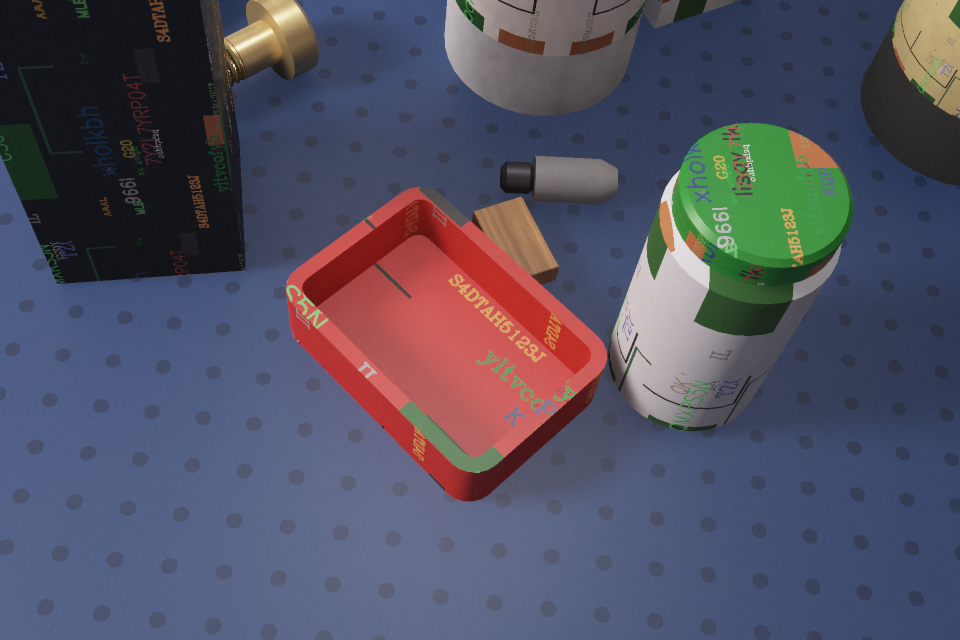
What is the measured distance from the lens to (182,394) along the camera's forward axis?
1.524 feet

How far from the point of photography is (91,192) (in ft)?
1.423

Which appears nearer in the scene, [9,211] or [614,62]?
[9,211]

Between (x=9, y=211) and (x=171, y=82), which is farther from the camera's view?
(x=9, y=211)

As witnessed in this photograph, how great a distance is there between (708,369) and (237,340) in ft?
0.608

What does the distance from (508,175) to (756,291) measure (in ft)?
0.517

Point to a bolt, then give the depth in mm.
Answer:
[272, 41], 521 mm

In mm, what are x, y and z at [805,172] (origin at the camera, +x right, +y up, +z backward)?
(104, 47, -384)

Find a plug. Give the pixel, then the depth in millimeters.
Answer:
(561, 179), 507 millimeters

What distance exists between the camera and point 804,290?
38.4 centimetres

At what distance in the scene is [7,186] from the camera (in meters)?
0.505

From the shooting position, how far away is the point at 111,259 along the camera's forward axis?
473 millimetres

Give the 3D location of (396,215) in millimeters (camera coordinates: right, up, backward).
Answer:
(-33, 42, -480)

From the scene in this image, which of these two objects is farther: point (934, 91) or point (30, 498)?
point (934, 91)

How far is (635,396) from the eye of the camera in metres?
0.463

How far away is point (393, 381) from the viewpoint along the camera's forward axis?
0.471 m

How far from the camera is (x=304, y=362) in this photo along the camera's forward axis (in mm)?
475

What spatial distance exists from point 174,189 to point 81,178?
0.106ft

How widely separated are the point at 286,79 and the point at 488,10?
0.328ft
